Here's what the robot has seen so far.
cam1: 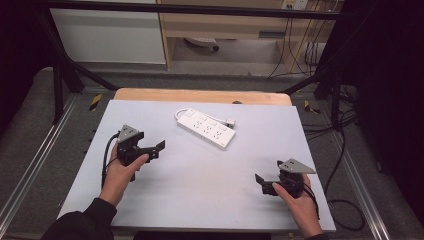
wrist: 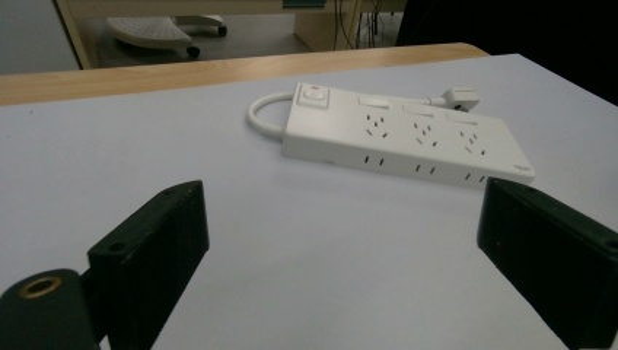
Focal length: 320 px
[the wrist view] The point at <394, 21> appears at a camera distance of 229.2 centimetres.
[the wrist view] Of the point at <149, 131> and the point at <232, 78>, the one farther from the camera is the point at <232, 78>.
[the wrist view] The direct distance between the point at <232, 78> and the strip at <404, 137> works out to 23.3 centimetres.
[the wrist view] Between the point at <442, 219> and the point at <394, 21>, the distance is 241.0 centimetres.
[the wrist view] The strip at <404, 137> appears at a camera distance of 26.9 centimetres.
